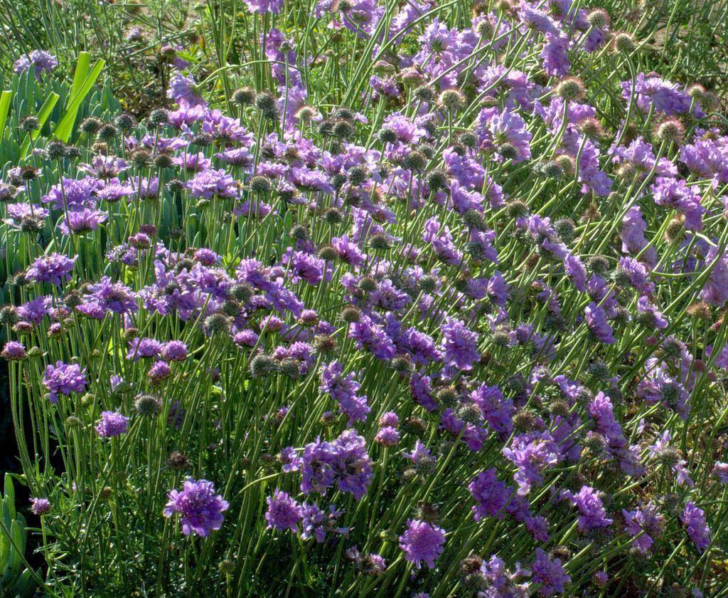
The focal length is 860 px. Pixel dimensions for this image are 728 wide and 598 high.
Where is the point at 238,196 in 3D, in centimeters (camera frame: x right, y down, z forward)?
(-36, -29, 243)

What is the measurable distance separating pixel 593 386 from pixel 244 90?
133 centimetres

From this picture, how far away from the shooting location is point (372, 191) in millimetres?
2523

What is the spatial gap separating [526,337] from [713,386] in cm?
134

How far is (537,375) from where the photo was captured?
7.09ft

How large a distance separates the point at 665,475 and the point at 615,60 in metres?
2.26

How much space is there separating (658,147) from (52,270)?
298 centimetres

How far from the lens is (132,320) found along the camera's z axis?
7.18ft

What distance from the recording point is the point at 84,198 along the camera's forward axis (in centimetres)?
224

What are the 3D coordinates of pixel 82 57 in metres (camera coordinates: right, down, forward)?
(-1.32, -1.13, 4.01)

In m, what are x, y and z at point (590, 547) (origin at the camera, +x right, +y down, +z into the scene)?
(0.53, 0.58, 2.01)

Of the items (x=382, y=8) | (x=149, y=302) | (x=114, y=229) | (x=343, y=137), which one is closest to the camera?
(x=149, y=302)

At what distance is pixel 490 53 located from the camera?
3.57 m

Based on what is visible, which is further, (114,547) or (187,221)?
(187,221)

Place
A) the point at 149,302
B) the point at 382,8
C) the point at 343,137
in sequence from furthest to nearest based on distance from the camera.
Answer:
the point at 382,8 > the point at 343,137 > the point at 149,302

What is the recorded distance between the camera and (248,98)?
253 cm

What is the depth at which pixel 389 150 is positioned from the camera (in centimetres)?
267

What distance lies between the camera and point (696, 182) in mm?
2799

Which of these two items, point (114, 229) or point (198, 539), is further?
point (114, 229)

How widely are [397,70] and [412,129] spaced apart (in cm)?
166

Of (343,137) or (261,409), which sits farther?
(343,137)

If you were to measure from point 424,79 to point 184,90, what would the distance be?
0.94 m

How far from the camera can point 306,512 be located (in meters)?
1.79
